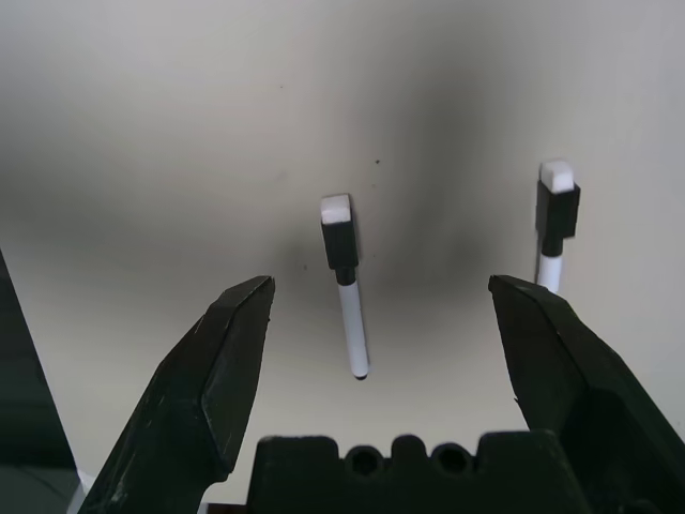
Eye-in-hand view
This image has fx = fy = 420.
Q1. From where this photo was taken, how far away is point (58, 374), in metres? Roughly is fine.
A1. 0.21 meters

Q2. Is point (142, 371) located more distant from the camera compared to point (167, 191)?
A2. yes

Q3. If you stretched a string from point (560, 432) straight to point (643, 56), how long would it be, in metres? Roughly is fine.
A3. 0.12 meters

